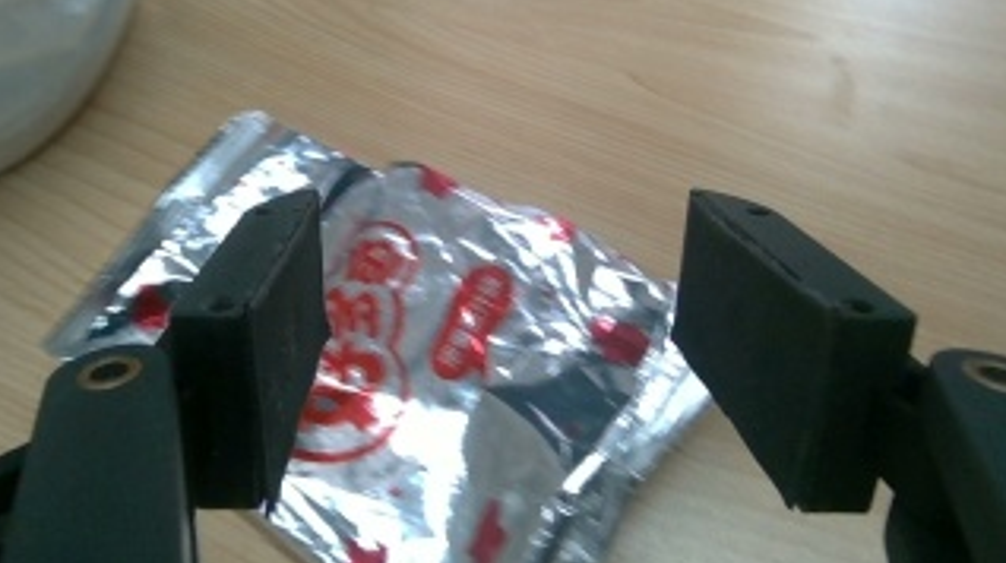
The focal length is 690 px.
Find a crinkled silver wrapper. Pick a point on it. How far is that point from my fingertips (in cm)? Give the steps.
Where the fingertips would meet: at (496, 241), depth: about 11.2 cm
Crinkled silver wrapper: at (504, 400), depth: about 16.3 cm
Forward = object depth - fingertip depth = 16.3 - 11.2 = 5.1 cm
Right of the fingertips: about 0.6 cm
Down from the fingertips: about 4.1 cm
Straight-line distance = sqrt(forward^2 + right^2 + down^2) = sqrt(5.1^2 + 0.6^2 + 4.1^2) = 6.6 cm
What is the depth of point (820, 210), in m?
0.207
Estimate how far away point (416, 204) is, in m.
0.200
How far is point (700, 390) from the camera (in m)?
0.151
